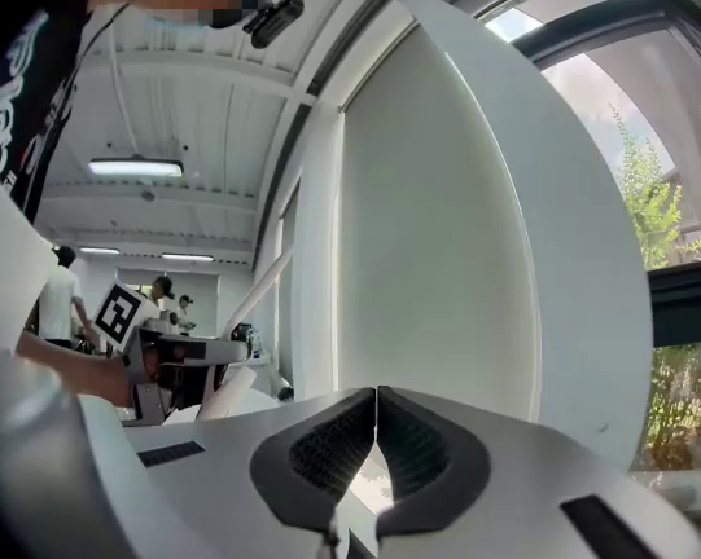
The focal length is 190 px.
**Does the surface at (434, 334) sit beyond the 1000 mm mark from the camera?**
nope

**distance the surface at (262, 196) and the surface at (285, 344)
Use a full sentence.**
Taking depth into account, the surface at (262, 196) and the surface at (285, 344) are 1915 mm apart.

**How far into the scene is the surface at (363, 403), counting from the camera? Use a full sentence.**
The range from the camera to the surface at (363, 403) is 86 mm.

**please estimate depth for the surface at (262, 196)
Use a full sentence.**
The distance between the camera and the surface at (262, 196) comes out to 2436 mm.

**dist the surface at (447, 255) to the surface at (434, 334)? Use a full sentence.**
The estimated distance from the surface at (434, 334) to the surface at (447, 255) is 202 mm.

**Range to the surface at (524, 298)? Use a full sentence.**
The surface at (524, 298) appears at a camera distance of 281 mm.

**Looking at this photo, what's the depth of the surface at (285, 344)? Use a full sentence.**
The distance between the lens and the surface at (285, 344) is 2114 mm.

